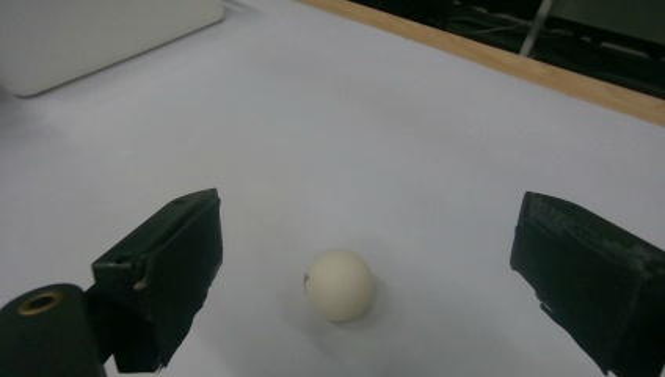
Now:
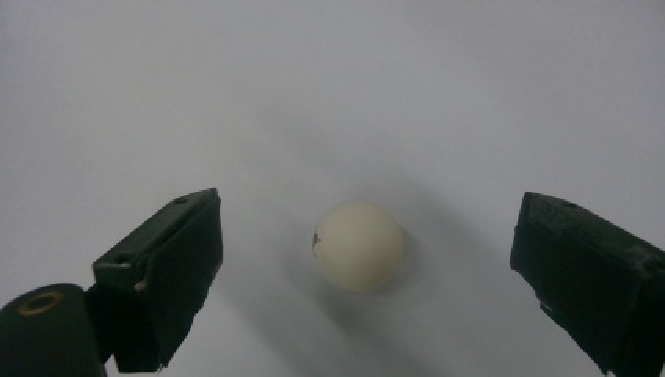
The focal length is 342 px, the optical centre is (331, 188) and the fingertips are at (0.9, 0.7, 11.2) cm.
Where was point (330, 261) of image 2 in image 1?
[318, 292]
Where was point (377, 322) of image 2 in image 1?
[358, 349]
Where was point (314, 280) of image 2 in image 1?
[301, 314]
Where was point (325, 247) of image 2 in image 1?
[314, 282]
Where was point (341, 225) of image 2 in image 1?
[328, 264]
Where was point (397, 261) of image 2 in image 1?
[373, 297]
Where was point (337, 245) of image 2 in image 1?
[325, 280]
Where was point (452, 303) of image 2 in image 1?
[423, 334]
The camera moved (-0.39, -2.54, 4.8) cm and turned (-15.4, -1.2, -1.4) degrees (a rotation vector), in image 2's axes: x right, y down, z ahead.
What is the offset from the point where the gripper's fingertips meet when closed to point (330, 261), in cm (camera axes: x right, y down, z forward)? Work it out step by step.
Same point in image 1: (318, 292)
Lens distortion: small
Corrected for the turn = (318, 292) rotated by (15.4, 1.2, 1.4) degrees = (324, 197)
Parallax in y = 197 − 261 = -64 px
Pixels from centre = 197 − 188 = 9 px
Depth = (focal length × move down − pixels from centre × move ahead) / parallax = (342 × (-2.54) − 9 × 4.8) / (-64) = (-868.68 − 43.2) / (-64) = -911.88 / (-64) = 14.2 cm
Right of the camera = (x − centre x) × depth / focal length = (330 − 331) × 14.2 / 342 = 0.0 cm
Down from the camera = (y − centre y) × depth / focal length = (261 − 188) × 14.2 / 342 = 3.0 cm
Offset = (right, down, depth) − fingertips = (0.0, 3.0, 14.2) − (0.9, 0.7, 11.2) = (-0.9, 2.3, 3.0) cm
Is that point where the fingertips would close? no
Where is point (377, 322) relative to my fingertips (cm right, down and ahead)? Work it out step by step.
Same point in image 1: (358, 349)
Lens distortion: small
Corrected for the turn = (358, 349) rotated by (15.4, 1.2, 1.4) degrees = (360, 248)
Parallax in y = 248 − 322 = -74 px
Pixels from centre = 248 − 188 = 60 px
Depth = (focal length × move down − pixels from centre × move ahead) / parallax = (342 × (-2.54) − 60 × 4.8) / (-74) = (-868.68 − 288) / (-74) = -1156.68 / (-74) = 15.6 cm
Right of the camera = (x − centre x) × depth / focal length = (377 − 331) × 15.6 / 342 = 2.1 cm
Down from the camera = (y − centre y) × depth / focal length = (322 − 188) × 15.6 / 342 = 6.1 cm
Offset = (right, down, depth) − fingertips = (2.1, 6.1, 15.6) − (0.9, 0.7, 11.2) = (1.2, 5.4, 4.4) cm
Is that point where the fingertips would close? no
